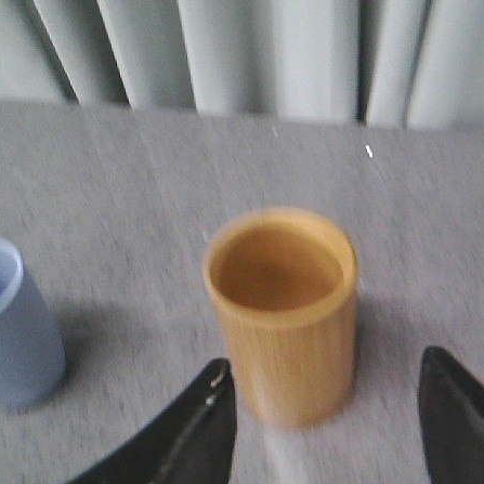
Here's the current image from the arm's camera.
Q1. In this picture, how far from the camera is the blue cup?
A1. The blue cup sits 0.317 meters from the camera.

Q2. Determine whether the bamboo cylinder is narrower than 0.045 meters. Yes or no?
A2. No

